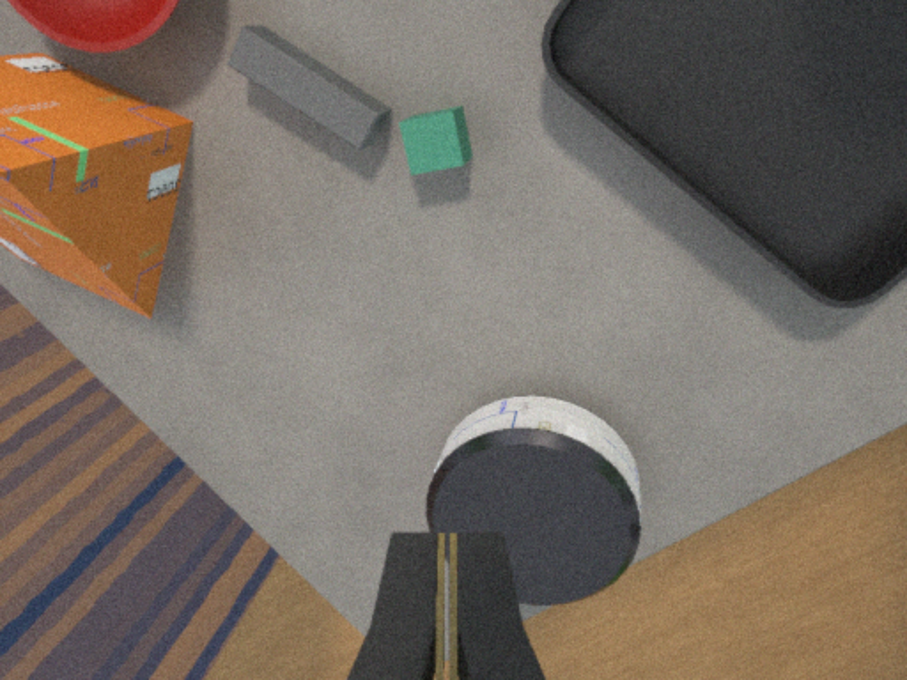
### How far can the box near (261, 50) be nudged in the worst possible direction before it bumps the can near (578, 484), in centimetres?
11

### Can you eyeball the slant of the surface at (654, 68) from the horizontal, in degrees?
0

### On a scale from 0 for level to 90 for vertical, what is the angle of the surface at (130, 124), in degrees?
90

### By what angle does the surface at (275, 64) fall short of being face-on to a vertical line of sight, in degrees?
1

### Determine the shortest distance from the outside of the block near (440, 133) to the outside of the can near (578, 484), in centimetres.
10

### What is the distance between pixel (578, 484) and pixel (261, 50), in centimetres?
19

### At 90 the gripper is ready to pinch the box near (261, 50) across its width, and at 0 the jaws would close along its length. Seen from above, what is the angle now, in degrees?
30

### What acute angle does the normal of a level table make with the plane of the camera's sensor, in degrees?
63

